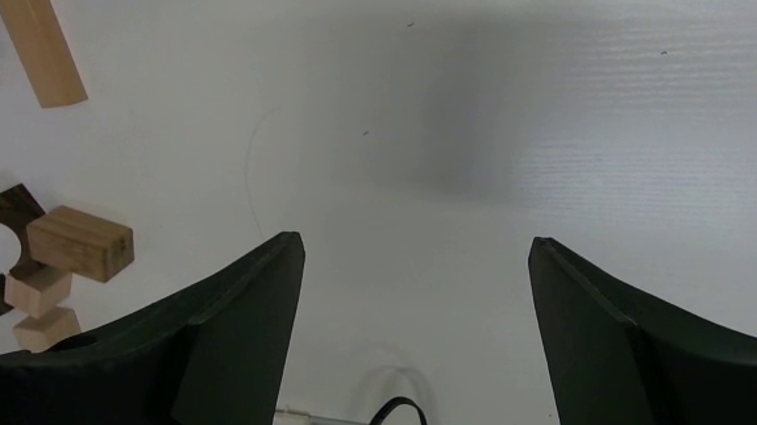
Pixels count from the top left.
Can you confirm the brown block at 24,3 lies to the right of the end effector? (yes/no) no
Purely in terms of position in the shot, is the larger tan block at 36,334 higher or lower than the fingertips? In the shot, the larger tan block at 36,334 appears lower than the fingertips.
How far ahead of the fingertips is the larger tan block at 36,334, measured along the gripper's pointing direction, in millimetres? That'd be 88 mm.
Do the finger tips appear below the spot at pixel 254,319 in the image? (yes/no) No.
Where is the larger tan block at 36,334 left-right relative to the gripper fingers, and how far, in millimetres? It comes to 296 mm left.
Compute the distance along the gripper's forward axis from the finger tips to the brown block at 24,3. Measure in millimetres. 191 mm along the approach axis.
